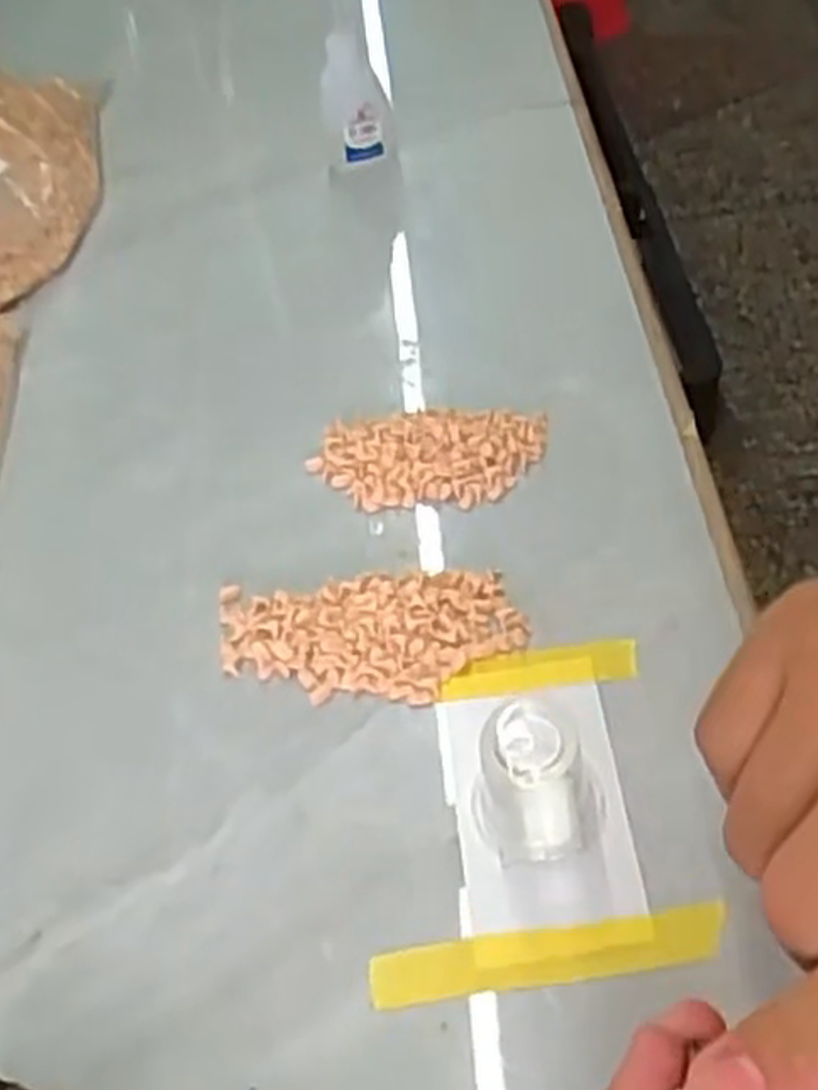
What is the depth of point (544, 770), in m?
0.318
